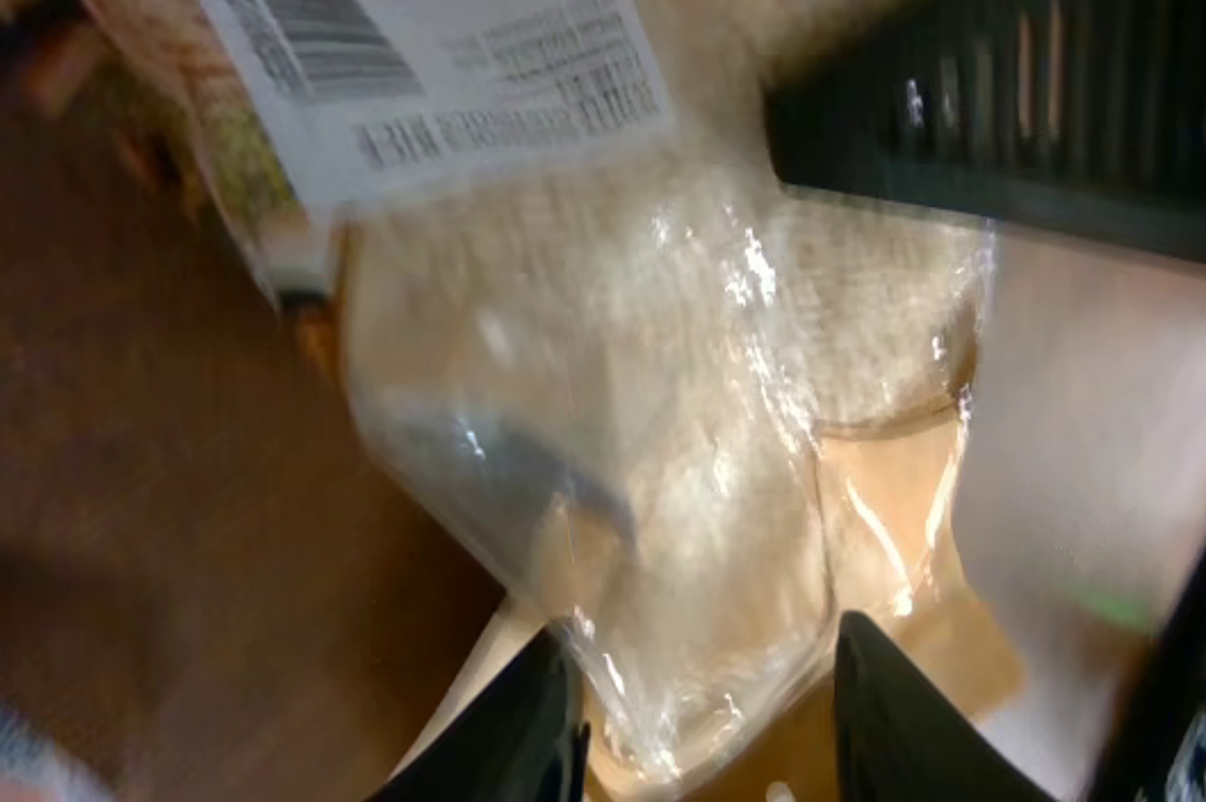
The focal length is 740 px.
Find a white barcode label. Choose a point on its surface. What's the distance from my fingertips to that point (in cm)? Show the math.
Where the fingertips would meet: at (706, 655), depth ≈ 9.5 cm
White barcode label: at (425, 83), depth ≈ 12.0 cm
Forward = object depth - fingertip depth = 12.0 - 9.5 = 2.5 cm
Right of the fingertips ≈ -4.6 cm
Down from the fingertips ≈ -8.4 cm
Total distance = √(forward² + right² + down²) = √(2.5² + (-4.6)² + (-8.4)²) = 9.9 cm
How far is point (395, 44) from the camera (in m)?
0.12
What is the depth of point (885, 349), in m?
0.21
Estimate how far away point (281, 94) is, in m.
0.10
